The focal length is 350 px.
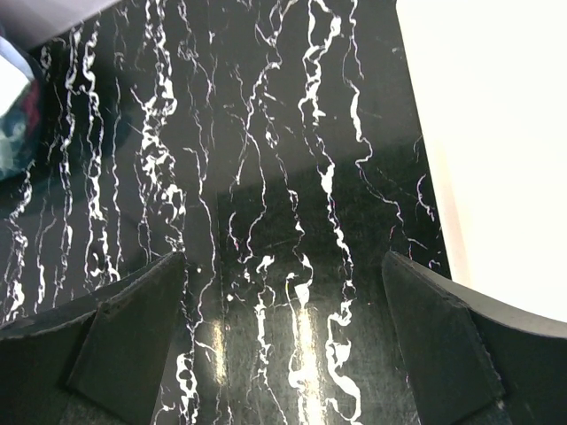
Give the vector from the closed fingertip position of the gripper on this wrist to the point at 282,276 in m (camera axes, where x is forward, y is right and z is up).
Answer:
(0.186, -0.003, -0.039)

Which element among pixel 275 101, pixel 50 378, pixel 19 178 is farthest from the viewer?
pixel 19 178

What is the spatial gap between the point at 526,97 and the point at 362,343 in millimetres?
226

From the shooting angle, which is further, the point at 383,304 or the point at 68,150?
the point at 68,150

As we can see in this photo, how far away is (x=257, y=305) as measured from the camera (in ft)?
1.12

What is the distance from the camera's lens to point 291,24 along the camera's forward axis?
0.38m

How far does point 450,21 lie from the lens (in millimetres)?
260

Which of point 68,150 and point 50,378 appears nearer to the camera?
point 50,378

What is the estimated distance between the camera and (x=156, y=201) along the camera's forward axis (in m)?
0.42

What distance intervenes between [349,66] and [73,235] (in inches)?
16.29

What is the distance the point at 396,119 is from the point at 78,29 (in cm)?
52.4

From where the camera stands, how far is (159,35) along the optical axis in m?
0.46

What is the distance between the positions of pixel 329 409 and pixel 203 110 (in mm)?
341

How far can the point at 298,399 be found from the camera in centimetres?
31.2

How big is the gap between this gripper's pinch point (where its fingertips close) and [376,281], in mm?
174

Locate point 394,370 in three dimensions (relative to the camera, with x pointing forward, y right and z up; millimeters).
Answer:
(283, 88, -127)

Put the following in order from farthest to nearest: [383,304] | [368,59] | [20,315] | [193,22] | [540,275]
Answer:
1. [20,315]
2. [193,22]
3. [368,59]
4. [383,304]
5. [540,275]

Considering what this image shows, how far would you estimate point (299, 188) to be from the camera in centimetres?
34.3

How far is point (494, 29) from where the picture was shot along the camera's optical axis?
24.9 centimetres

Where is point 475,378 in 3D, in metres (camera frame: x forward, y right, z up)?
(0.078, 0.043, -0.037)

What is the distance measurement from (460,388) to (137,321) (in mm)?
90

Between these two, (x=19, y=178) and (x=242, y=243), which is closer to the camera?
(x=242, y=243)

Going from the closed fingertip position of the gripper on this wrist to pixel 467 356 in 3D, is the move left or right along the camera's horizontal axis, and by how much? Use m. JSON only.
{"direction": "right", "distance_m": 0.044}

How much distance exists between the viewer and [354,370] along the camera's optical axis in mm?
296

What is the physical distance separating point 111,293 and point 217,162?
30.4 centimetres

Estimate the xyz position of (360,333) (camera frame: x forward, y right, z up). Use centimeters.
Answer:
(29.9, 6.3, -10.1)

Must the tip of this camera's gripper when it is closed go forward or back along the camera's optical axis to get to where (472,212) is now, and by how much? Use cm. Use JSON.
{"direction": "forward", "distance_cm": 10.6}
